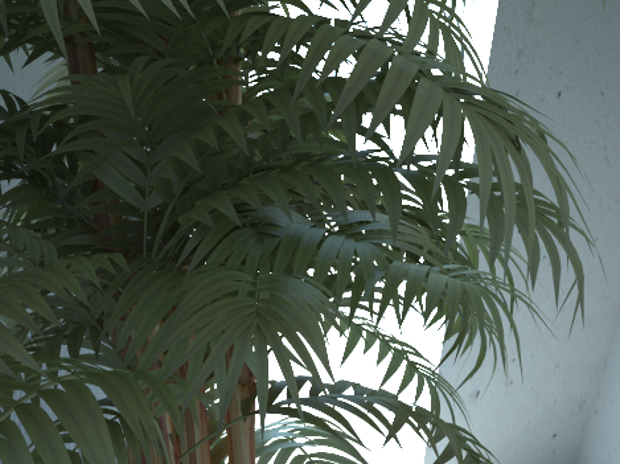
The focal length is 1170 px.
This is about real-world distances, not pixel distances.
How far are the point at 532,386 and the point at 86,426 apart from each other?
2.27 m

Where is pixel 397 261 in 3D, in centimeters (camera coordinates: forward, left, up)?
(96, -7, -2)

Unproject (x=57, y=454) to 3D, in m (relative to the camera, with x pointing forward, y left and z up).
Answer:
(0.73, 0.16, -0.14)

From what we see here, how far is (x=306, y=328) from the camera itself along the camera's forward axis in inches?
31.1

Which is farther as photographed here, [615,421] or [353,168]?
[615,421]

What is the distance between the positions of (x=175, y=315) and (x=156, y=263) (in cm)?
18

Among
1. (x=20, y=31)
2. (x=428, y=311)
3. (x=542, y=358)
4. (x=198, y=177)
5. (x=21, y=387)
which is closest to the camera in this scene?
(x=21, y=387)

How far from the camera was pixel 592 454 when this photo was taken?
3021mm

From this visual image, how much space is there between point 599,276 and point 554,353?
0.79ft

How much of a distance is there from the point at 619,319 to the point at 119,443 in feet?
6.57

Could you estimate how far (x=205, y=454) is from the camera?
1.13 metres

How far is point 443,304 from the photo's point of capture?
1.38 meters

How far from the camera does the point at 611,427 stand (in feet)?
9.52

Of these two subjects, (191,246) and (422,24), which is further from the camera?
(191,246)

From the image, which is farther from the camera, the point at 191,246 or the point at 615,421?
the point at 615,421

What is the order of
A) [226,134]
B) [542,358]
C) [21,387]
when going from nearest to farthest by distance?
[21,387] < [226,134] < [542,358]

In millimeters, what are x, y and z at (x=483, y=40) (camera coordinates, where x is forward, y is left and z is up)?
(2323, -345, 381)

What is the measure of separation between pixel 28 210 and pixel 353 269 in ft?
1.60

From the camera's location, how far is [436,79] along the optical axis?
0.88 metres

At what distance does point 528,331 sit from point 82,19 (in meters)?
1.85

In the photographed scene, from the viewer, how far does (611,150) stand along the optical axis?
2508mm

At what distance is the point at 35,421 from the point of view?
0.76 meters

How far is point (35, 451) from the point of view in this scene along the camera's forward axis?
1.02m
